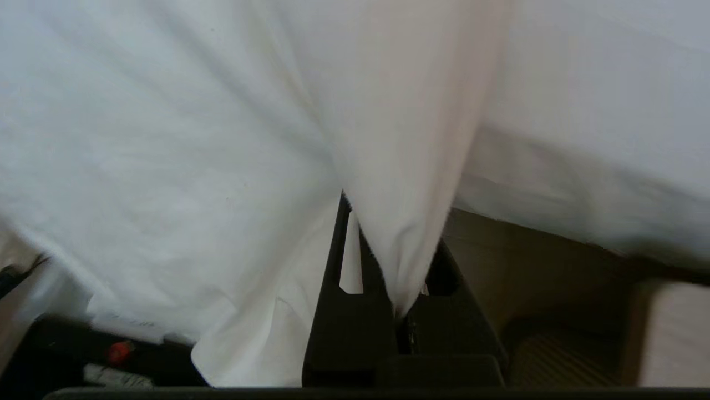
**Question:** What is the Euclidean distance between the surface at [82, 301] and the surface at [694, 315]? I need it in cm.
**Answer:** 68.2

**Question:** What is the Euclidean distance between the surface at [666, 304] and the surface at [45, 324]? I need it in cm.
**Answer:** 70.8

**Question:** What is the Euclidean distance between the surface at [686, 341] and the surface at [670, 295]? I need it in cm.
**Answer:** 2.9

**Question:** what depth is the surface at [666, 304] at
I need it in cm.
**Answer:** 22.4

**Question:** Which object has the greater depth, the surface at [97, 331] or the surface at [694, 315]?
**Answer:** surface at [97, 331]

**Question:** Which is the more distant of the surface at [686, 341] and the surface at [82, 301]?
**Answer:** surface at [82, 301]

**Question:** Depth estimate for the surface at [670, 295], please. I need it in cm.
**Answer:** 22.5

